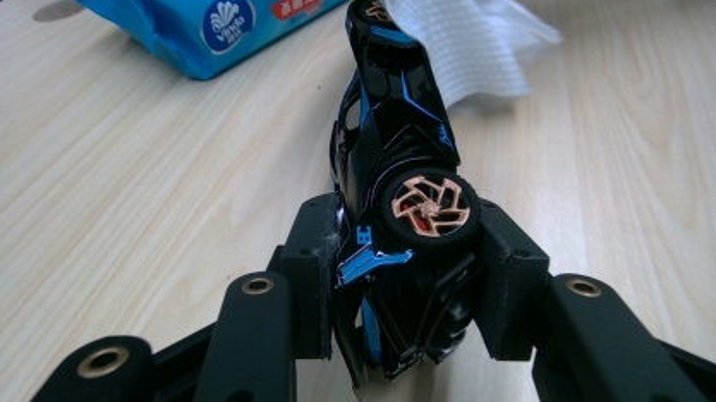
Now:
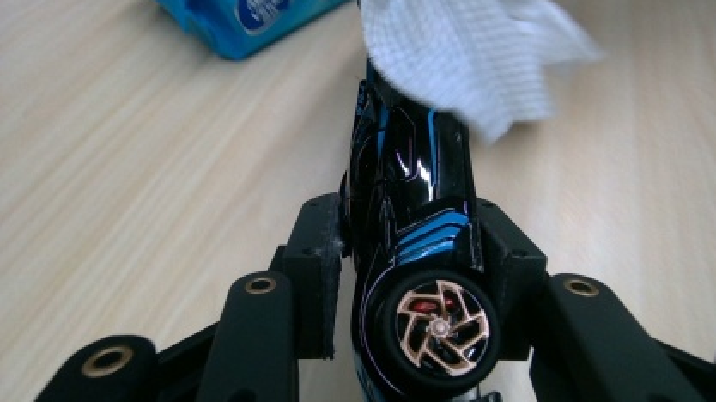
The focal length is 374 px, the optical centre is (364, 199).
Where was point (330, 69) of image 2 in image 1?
[293, 82]
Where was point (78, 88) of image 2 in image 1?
[49, 115]
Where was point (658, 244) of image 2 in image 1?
[597, 207]
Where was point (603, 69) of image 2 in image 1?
[539, 66]
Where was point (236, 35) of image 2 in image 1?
[202, 56]
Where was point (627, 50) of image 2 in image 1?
[559, 49]
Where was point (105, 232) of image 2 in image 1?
[78, 242]
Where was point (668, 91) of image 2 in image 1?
[596, 80]
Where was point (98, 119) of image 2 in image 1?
[70, 141]
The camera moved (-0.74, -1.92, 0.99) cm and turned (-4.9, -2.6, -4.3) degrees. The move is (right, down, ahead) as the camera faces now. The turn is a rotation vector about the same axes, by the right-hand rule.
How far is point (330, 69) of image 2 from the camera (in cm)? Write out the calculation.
In image 1: (293, 82)
Lens distortion: small
Corrected for the turn = (293, 82) rotated by (4.9, 2.6, 4.3) degrees = (319, 42)
Shift in y = 42 - 69 = -27 px
Pixels from centre = 42 - 199 = -157 px
Depth = (focal length * move down - pixels from centre * move ahead) / shift = (374 * (-1.92) - (-157) * 0.99) / (-27) = (-718.08 - (-155.43)) / (-27) = -562.65 / (-27) = 20.8 cm
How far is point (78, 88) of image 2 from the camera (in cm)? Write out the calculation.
In image 1: (49, 115)
Lens distortion: small
Corrected for the turn = (49, 115) rotated by (4.9, 2.6, 4.3) degrees = (78, 62)
Shift in y = 62 - 88 = -26 px
Pixels from centre = 62 - 199 = -137 px
Depth = (focal length * move down - pixels from centre * move ahead) / shift = (374 * (-1.92) - (-137) * 0.99) / (-26) = (-718.08 - (-135.63)) / (-26) = -582.45 / (-26) = 22.4 cm
